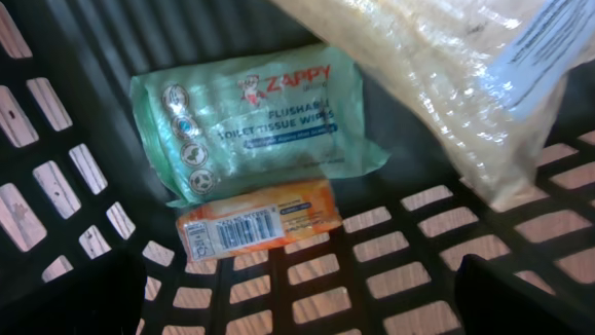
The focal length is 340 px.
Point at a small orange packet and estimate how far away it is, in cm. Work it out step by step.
Position in the image: (257, 223)
Endpoints: (182, 240), (334, 202)
Size in pixels = sqrt((334 - 182)^2 + (240 - 202)^2) = 157 px
Real size: about 7.4 cm
Depth = focal length * real size / size in pixels = 340 * 7.4 / 157 = 16.0 cm
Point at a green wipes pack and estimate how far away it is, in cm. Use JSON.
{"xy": [256, 119], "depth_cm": 17.0}
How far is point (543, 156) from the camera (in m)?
0.191
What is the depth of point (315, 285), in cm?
16.3
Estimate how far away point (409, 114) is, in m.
0.198
